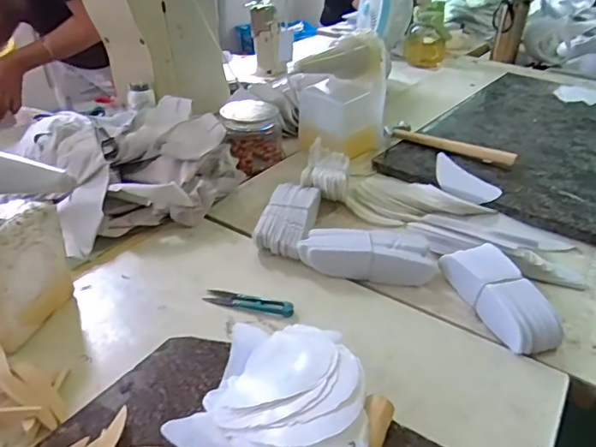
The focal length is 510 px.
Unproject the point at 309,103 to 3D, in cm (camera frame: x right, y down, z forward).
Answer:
(1.9, -20.0, 84.3)

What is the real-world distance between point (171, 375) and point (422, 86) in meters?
0.992

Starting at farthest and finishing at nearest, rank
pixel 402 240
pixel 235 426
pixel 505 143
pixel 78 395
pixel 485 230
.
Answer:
pixel 505 143
pixel 485 230
pixel 402 240
pixel 78 395
pixel 235 426

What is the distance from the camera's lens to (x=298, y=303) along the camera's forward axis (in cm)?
56.9

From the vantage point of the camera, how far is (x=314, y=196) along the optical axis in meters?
0.707

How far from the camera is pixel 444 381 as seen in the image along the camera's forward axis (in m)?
0.486

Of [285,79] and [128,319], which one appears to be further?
[285,79]

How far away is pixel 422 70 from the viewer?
137.0 cm

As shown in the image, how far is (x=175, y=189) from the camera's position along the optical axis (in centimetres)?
66.7

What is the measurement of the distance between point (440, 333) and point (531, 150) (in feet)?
1.741

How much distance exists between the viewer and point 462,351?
52.5cm

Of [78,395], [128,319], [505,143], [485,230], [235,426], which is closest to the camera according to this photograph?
[235,426]

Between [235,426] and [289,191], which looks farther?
[289,191]

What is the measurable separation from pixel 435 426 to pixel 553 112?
86.1 cm

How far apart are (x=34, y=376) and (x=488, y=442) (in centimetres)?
39.2

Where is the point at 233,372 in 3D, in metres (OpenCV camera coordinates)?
(-0.057, 0.132, 0.447)

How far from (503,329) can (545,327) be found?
0.136ft

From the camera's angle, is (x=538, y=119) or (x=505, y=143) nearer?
(x=505, y=143)

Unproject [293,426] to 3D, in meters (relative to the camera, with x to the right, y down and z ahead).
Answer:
(-0.004, 0.153, 0.382)

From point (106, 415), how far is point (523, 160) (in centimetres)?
78.3

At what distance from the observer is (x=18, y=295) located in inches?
18.70

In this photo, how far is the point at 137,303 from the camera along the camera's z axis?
55.6cm

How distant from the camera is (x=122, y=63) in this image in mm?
935
